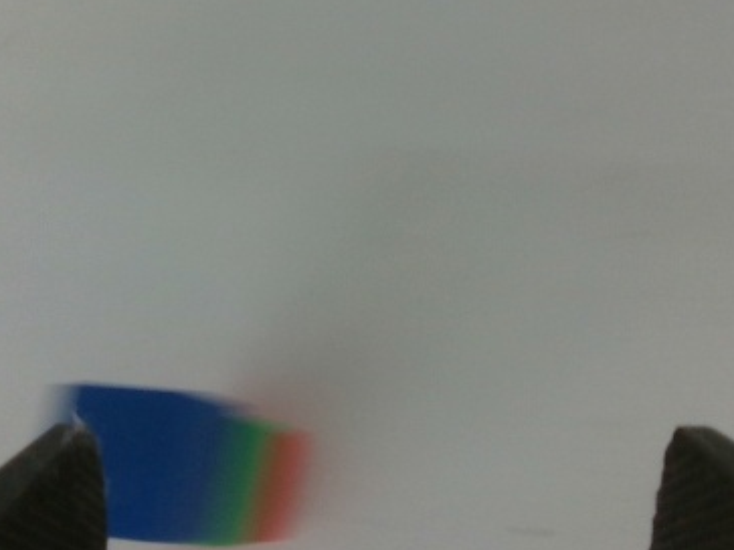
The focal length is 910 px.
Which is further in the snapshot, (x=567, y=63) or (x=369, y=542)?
(x=567, y=63)

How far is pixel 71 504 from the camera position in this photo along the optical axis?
0.105 meters

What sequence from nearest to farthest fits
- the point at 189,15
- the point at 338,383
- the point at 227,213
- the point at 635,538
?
the point at 635,538 < the point at 338,383 < the point at 227,213 < the point at 189,15

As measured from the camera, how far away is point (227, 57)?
502 millimetres

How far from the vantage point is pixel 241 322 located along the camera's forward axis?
0.463 metres

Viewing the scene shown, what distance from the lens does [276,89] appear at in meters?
0.493

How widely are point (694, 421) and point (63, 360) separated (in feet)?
1.015

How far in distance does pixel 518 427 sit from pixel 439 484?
4.5cm

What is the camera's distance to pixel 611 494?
0.418 m

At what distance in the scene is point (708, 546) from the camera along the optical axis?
10.6cm

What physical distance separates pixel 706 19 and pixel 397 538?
296mm

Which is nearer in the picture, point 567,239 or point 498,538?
point 498,538

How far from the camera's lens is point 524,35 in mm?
478

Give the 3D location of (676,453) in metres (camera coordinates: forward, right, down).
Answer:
(0.118, 0.039, 0.022)

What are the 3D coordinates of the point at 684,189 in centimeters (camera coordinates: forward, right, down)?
(44.5, 15.1, -4.1)

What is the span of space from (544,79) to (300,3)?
141 mm

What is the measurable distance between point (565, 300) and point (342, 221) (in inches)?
4.60

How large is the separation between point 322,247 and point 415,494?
5.11 inches

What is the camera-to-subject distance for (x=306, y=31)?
498 millimetres

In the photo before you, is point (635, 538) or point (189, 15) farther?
point (189, 15)

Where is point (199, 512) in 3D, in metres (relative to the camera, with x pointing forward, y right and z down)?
(0.326, -0.060, 0.085)

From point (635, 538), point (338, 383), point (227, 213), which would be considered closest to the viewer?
point (635, 538)

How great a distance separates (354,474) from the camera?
436 mm
